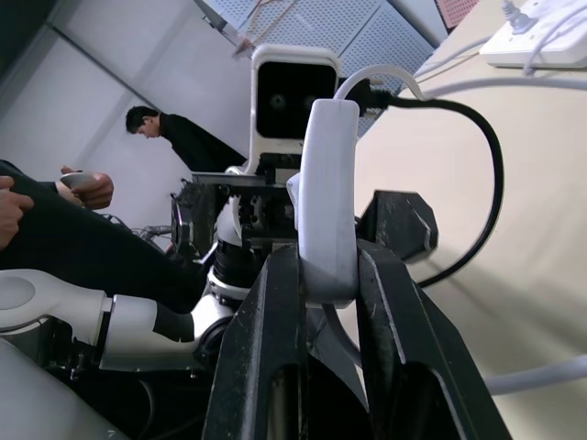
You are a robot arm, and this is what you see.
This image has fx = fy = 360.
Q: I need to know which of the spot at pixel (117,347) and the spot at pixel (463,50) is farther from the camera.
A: the spot at pixel (463,50)
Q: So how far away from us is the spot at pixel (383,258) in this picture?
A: ~8.0 cm
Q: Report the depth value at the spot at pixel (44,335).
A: ~28.6 cm
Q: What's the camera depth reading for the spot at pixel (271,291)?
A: ~7.1 cm
